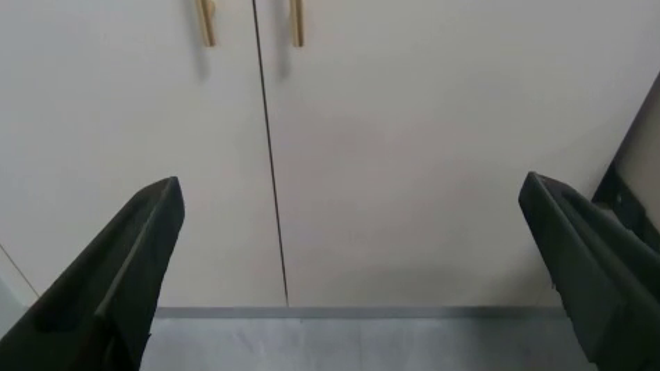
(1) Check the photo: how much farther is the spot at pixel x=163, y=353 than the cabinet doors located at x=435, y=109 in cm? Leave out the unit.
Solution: 28.6
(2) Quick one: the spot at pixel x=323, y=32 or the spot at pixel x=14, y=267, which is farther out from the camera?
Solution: spot at pixel x=14, y=267
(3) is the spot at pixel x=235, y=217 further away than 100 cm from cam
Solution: No.
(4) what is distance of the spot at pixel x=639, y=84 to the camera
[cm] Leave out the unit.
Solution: 48.3
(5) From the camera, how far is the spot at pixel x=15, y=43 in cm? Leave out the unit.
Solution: 42.5
